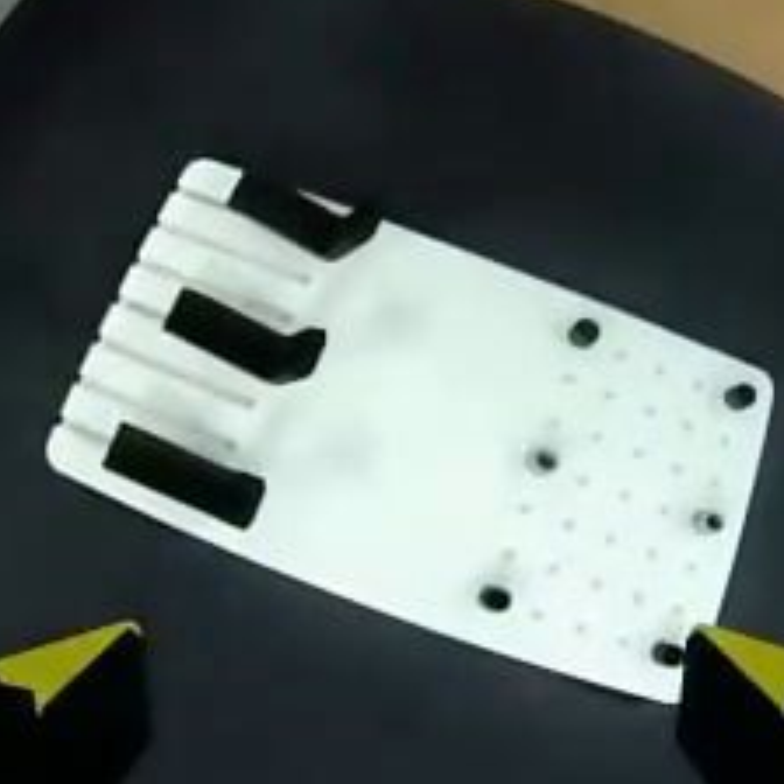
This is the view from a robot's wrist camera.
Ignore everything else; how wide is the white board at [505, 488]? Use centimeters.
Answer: 15.6 cm
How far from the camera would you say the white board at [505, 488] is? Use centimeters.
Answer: 30.6 cm
